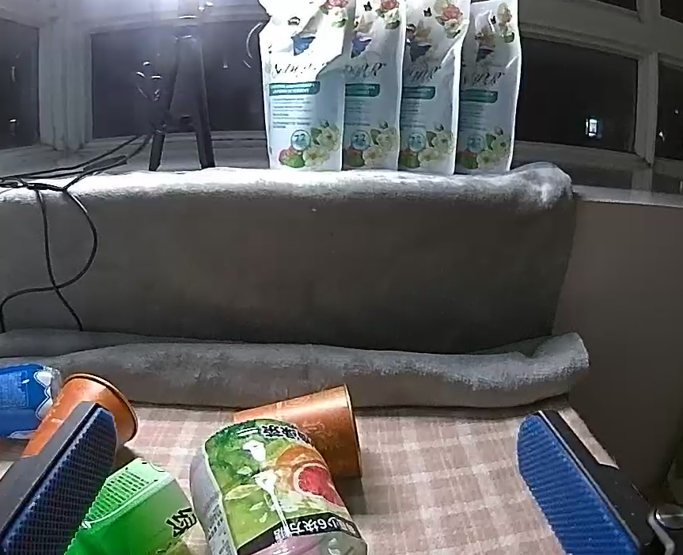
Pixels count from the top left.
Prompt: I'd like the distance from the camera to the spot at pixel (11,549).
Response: about 2.3 inches

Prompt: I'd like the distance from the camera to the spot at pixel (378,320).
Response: about 18.4 inches

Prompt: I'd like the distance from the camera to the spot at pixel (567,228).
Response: about 17.7 inches

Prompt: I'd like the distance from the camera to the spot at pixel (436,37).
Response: about 20.2 inches

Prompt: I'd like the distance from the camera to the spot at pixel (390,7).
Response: about 19.2 inches

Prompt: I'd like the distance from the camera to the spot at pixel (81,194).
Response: about 16.2 inches

